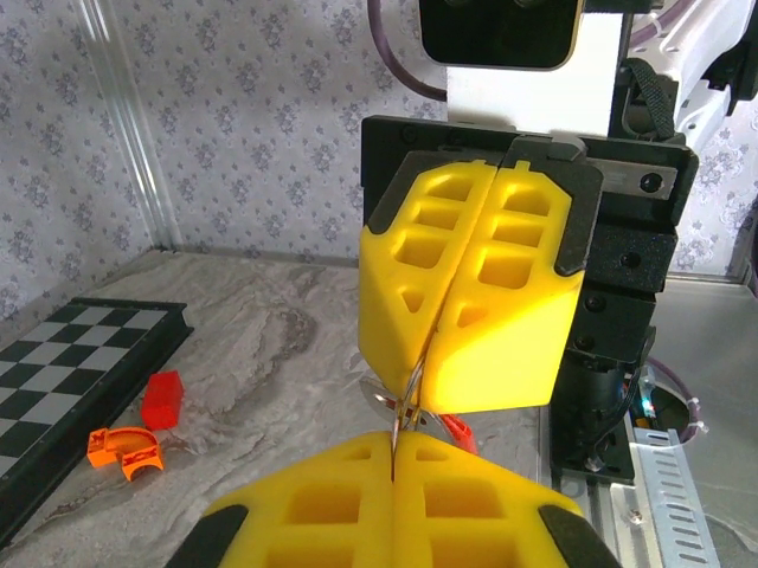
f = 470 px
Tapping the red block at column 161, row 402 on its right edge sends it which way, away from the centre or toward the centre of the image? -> away from the centre
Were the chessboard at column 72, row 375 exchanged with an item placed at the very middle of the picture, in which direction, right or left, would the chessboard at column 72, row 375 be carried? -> right
